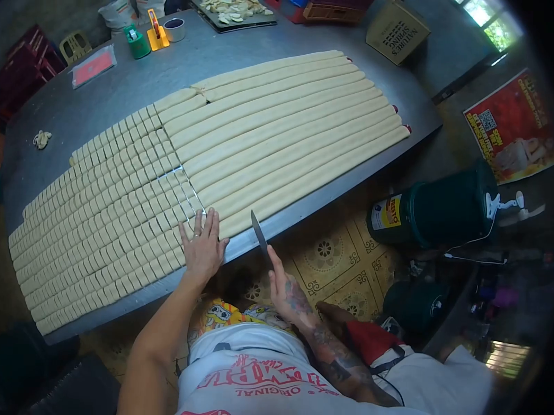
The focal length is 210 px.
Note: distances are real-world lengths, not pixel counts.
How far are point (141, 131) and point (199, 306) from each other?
594 mm

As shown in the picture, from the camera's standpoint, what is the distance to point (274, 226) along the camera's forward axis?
0.61 metres

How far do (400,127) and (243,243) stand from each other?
2.746 feet

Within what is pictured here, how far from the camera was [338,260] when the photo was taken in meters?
1.48

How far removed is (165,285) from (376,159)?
832 mm

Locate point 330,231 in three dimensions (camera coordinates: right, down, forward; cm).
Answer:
(39.2, 16.9, 151.3)

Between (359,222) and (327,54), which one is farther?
(359,222)

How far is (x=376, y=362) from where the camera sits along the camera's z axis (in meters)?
0.55

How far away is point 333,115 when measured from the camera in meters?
0.71

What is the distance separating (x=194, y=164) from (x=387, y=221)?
1.25m

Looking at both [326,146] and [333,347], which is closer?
[333,347]

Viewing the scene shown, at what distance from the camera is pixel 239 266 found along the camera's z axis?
126.1 centimetres

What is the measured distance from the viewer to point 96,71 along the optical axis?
0.51 m

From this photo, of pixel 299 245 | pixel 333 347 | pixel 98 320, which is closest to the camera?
pixel 333 347

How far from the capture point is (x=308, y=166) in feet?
2.15

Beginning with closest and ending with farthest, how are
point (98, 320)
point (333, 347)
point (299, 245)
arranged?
point (333, 347), point (98, 320), point (299, 245)

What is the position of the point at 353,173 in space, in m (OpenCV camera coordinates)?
(0.271, -0.117, 0.707)

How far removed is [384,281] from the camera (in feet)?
4.92

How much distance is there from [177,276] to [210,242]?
149mm

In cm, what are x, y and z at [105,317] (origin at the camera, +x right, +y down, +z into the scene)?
(-50.8, 34.3, 42.5)

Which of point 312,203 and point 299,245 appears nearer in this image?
point 312,203

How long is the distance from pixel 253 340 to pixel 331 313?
35.13 inches

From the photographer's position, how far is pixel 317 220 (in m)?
1.49
